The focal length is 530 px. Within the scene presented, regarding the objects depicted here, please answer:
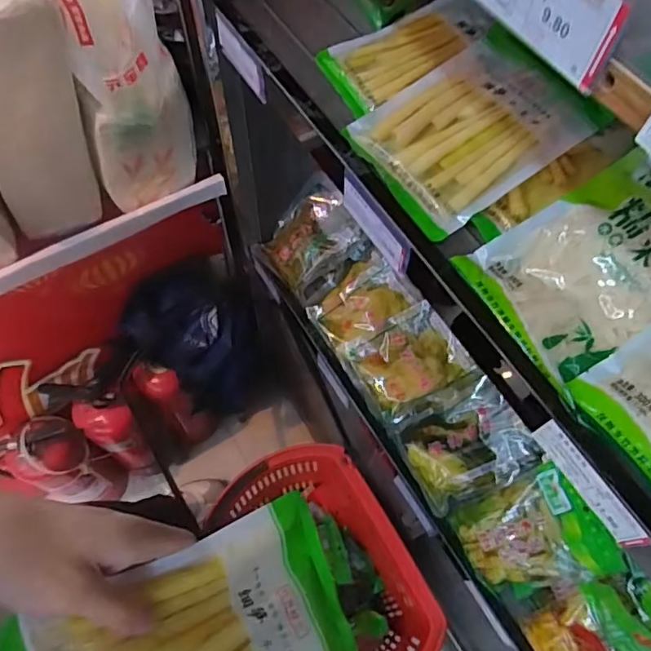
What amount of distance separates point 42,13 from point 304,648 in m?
0.64

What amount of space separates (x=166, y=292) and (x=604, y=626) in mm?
863

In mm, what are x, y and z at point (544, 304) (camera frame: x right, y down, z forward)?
(171, -16, 418)

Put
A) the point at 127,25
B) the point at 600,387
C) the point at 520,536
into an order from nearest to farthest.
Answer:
1. the point at 600,387
2. the point at 127,25
3. the point at 520,536

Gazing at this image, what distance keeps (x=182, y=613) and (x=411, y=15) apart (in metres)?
0.59

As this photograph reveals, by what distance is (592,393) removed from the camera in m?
0.38

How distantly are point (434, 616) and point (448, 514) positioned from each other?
299 mm

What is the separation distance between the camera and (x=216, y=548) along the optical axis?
36.4 cm

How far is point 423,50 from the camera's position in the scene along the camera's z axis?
54.5 centimetres

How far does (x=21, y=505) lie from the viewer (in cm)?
29.2

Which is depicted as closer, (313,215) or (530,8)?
(530,8)

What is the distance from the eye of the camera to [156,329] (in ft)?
3.42

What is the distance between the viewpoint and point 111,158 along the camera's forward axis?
2.440ft

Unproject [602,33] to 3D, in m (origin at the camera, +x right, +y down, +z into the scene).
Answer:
(0.112, -0.118, 0.216)

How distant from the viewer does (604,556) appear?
26.20 inches

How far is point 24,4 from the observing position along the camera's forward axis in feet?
1.71

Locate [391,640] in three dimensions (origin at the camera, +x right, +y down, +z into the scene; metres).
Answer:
(0.144, 0.683, 1.157)

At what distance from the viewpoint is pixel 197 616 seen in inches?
13.62

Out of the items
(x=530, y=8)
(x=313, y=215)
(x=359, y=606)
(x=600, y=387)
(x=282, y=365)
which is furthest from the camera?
(x=282, y=365)

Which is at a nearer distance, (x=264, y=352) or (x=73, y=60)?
(x=73, y=60)

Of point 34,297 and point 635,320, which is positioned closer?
point 635,320

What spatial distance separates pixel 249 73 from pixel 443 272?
328 mm

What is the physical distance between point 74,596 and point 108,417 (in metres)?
0.89
